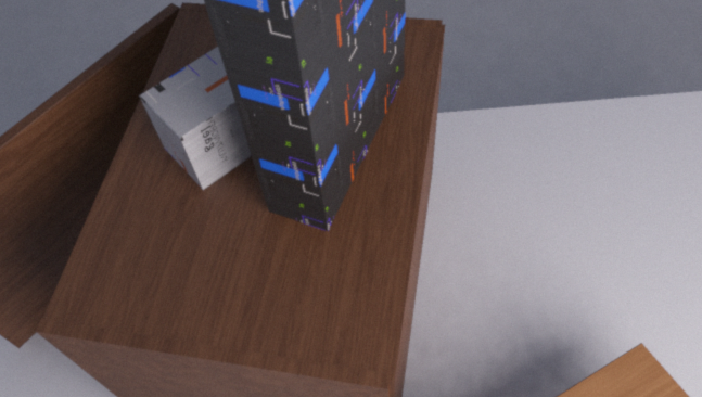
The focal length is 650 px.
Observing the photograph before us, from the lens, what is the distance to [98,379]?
620 millimetres

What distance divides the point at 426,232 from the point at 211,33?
370 millimetres

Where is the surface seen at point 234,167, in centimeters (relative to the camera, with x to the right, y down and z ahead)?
(-10.7, -2.9, 60.0)

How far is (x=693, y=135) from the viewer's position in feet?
3.020

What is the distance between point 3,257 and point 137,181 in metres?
0.226

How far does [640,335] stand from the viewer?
2.519 ft

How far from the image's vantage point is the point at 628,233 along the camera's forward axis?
842 mm

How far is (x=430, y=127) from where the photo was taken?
61.2 centimetres

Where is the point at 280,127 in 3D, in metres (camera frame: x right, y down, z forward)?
(-0.049, -0.049, 0.454)

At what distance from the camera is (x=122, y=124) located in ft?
2.443

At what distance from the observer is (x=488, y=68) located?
200.4 cm

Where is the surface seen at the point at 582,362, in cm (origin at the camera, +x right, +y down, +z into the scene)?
(26.5, 18.9, 75.4)

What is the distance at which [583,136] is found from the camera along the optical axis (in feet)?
3.052

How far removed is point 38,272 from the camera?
0.757m

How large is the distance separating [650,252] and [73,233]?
709 millimetres
